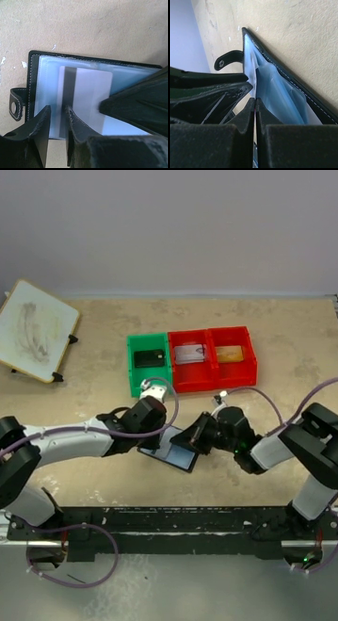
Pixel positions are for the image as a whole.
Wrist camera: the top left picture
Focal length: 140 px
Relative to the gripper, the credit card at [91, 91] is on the right.
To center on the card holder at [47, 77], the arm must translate left.
